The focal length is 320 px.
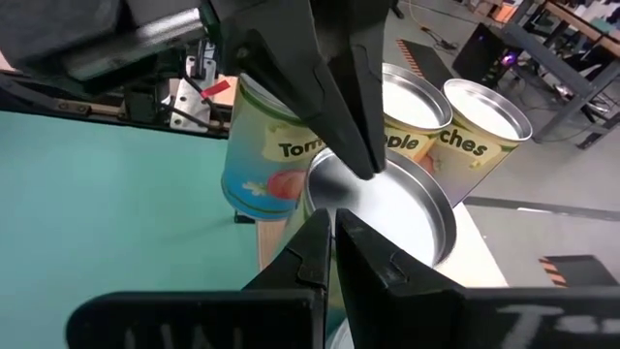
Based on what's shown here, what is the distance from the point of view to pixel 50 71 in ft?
0.295

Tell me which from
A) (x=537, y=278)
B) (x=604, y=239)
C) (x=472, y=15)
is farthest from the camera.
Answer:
(x=472, y=15)

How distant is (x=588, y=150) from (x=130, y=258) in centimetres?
365.5

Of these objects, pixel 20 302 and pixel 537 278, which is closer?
pixel 20 302

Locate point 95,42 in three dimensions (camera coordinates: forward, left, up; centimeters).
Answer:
(9.2, 6.3, 3.8)

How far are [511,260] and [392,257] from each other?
194.2 cm

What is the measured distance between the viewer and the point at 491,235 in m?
1.719

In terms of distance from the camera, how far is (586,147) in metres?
2.802

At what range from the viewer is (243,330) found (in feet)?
0.114

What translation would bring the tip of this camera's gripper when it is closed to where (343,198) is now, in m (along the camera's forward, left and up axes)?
(0.025, -0.004, 0.007)

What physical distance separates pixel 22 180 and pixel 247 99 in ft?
1.090

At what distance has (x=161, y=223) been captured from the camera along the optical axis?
13.88 inches

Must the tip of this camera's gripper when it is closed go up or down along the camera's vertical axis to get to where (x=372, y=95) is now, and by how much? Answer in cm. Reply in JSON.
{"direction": "up", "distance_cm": 4.8}

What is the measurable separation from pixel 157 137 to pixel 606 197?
3.105 metres

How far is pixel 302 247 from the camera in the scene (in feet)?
0.249

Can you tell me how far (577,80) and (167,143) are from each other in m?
3.065

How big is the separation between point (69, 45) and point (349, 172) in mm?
108

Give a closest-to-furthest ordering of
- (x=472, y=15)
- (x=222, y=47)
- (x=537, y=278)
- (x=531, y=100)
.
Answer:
(x=222, y=47) → (x=537, y=278) → (x=531, y=100) → (x=472, y=15)

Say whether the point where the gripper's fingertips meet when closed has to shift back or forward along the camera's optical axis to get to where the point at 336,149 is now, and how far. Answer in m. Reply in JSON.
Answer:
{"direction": "forward", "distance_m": 0.021}

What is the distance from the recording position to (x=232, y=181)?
0.677 ft

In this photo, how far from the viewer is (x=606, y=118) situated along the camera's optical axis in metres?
2.721

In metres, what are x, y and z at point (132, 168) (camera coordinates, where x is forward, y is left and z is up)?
(0.387, 0.218, 0.003)

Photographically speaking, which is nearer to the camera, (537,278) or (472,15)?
(537,278)

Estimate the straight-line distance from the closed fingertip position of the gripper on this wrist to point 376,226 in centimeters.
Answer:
2.8

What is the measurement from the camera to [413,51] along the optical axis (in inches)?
121.94

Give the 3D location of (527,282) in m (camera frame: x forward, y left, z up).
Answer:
(1.558, -1.101, -0.561)

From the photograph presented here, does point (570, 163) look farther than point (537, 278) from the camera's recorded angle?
Yes
